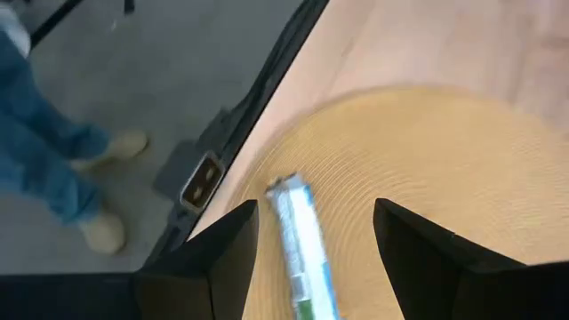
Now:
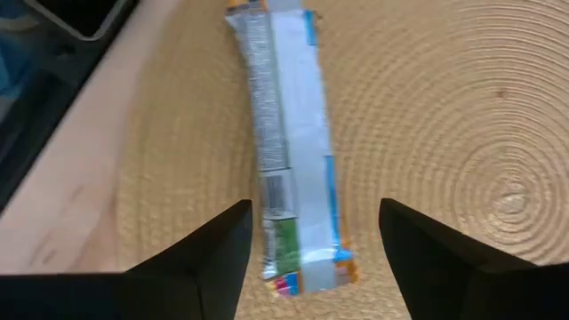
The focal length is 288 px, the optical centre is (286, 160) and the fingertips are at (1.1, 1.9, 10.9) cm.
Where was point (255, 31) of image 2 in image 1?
[281, 200]
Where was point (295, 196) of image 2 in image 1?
[311, 290]
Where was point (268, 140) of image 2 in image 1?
[292, 257]
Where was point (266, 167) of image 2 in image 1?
[292, 272]
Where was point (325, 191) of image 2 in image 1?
[325, 284]
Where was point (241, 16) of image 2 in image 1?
[273, 194]
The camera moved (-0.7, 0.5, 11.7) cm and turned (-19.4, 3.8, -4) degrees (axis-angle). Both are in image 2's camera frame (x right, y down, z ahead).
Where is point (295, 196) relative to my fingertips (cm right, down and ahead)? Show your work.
Match in image 1: (311, 290)
Lens distortion: small, but there's too little parallax to triangulate reliably
Estimated depth ≈ 11.0 cm
Right of the camera = (x - centre x) · depth / focal length = (295 - 286) · 11.0 / 288 = 0.3 cm
Down from the camera = (y - centre y) · depth / focal length = (196 - 160) · 11.0 / 288 = 1.4 cm
Offset = (right, down, depth) - fingertips = (0.3, 1.4, 11.0) - (1.1, 1.9, 10.9) = (-0.8, -0.5, 0.1) cm
Between the fingers? yes
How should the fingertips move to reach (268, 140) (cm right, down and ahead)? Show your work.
Match in image 1: (292, 257)
Lens distortion: small
Without the rotation = (292, 257) rotated by (19.4, -3.8, 4) degrees = (270, 156)
Disparity in y = 156 - 140 = 16 px
Pixels from centre = 156 - 160 = -4 px
Depth = (focal length · move down - pixels from centre · move ahead) / disparity = (288 · 0.5 - (-4) · 11.7) / 16 = (144 - (-46.8)) / 16 = 190.8 / 16 = 11.9 cm
Right of the camera = (x - centre x) · depth / focal length = (268 - 286) · 11.9 / 288 = -0.7 cm
Down from the camera = (y - centre y) · depth / focal length = (140 - 160) · 11.9 / 288 = -0.8 cm
Offset = (right, down, depth) - fingertips = (-0.7, -0.8, 11.9) - (1.1, 1.9, 10.9) = (-1.8, -2.7, 1.0) cm
Between the fingers? no
